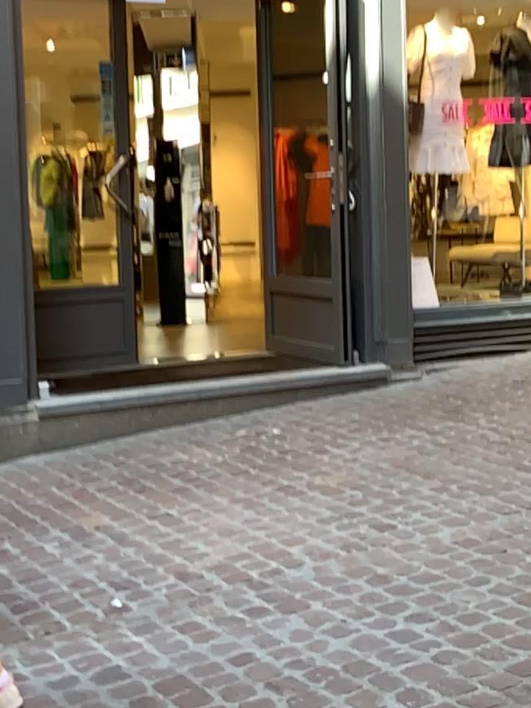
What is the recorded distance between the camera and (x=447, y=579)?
13.2ft

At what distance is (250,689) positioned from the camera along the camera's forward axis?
332 cm

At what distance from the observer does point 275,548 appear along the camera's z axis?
14.7 feet

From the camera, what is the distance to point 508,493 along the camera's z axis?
4920 mm

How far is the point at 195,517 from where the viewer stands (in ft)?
16.3
